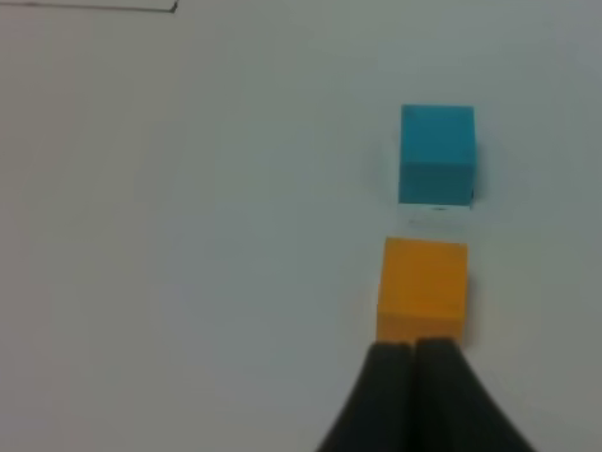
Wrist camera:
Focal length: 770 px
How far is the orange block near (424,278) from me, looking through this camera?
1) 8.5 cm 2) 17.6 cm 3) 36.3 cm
3
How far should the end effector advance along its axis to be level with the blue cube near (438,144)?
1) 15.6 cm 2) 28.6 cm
2
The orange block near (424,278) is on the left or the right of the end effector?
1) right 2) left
1
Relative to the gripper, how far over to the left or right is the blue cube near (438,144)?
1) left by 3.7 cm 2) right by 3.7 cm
2
